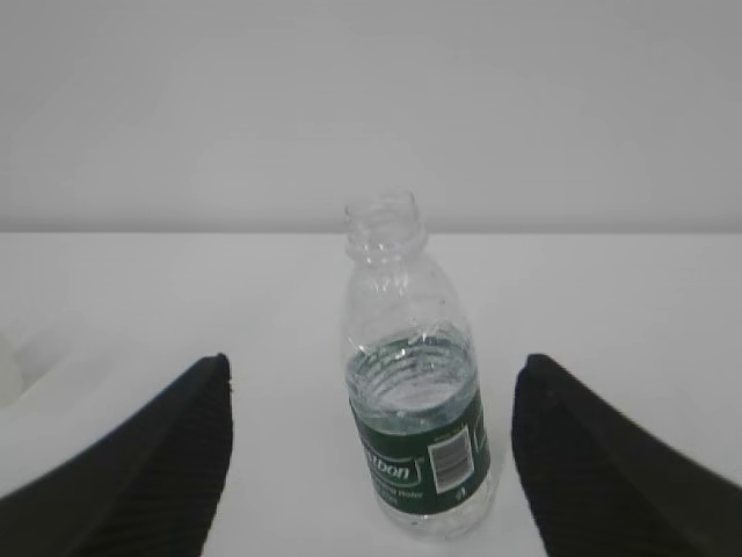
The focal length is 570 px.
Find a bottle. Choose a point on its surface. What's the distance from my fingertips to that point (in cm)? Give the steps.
Where the fingertips would meet: pixel (368, 376), depth ~ 12.1 cm
Bottle: pixel (408, 347), depth ~ 24.9 cm
Forward = object depth - fingertip depth = 24.9 - 12.1 = 12.8 cm
Right of the fingertips ~ 1.6 cm
Down from the fingertips ~ 1.4 cm
Straight-line distance = sqrt(forward**2 + right**2 + down**2) = sqrt(12.8**2 + 1.6**2 + 1.4**2) = 13.0 cm
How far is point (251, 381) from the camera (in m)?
0.413
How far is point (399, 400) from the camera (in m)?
0.246
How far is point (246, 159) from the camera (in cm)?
60.5
